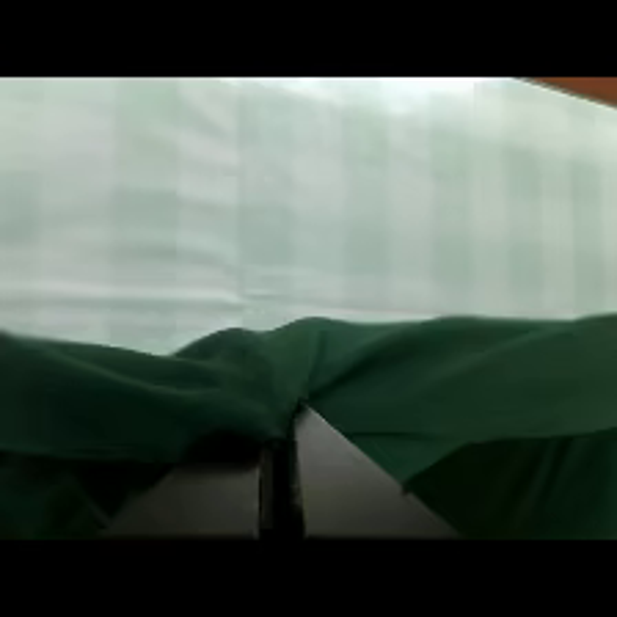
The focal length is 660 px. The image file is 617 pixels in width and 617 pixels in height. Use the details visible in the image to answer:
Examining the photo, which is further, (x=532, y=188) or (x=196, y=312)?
(x=532, y=188)

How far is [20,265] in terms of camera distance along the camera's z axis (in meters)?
0.33

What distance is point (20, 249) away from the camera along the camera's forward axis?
0.33 m

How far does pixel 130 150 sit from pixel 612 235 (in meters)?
0.40

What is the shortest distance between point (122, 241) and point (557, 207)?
34.8cm

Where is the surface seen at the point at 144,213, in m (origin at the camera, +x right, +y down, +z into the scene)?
(-0.078, -0.058, 0.360)

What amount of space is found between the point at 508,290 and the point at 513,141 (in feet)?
0.38

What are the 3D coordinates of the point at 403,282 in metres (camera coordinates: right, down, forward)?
(0.078, -0.025, 0.444)

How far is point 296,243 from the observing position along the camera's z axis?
1.329ft

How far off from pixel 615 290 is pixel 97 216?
422mm

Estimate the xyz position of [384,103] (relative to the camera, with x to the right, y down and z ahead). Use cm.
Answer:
(6.5, -14.6, 44.6)

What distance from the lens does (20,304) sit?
1.069ft

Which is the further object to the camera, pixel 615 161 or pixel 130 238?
pixel 615 161

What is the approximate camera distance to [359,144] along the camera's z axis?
0.43m

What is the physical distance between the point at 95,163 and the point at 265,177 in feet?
0.33

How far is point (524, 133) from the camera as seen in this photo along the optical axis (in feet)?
1.67

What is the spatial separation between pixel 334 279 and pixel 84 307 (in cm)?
15.6

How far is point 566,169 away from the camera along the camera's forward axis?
0.53 metres

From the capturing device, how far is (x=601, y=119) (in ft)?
1.82

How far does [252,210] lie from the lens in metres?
0.39

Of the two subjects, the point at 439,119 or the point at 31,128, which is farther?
the point at 439,119
